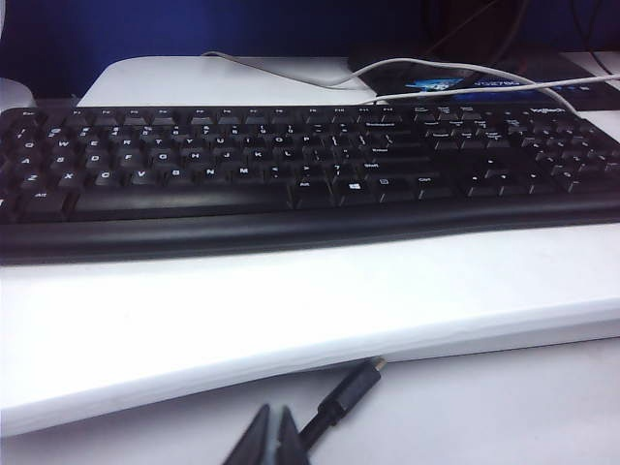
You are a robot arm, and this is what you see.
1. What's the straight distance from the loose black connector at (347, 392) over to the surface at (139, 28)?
about 19.5 in
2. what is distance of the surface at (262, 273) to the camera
about 8.9 in
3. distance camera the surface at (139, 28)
about 20.4 in
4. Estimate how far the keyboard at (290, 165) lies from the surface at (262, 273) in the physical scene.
about 3.0 in
